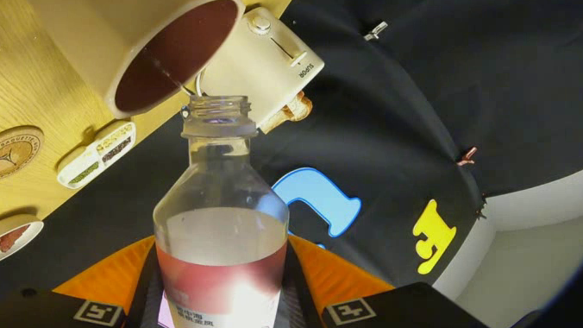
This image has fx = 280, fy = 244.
camera depth of the surface at 142,197: 64 centimeters
estimated depth of the surface at 159,89: 12 centimeters
3D distance between the surface at 172,135 and the surface at 139,201: 22 centimeters
the surface at 136,280 depth estimate: 9 centimeters
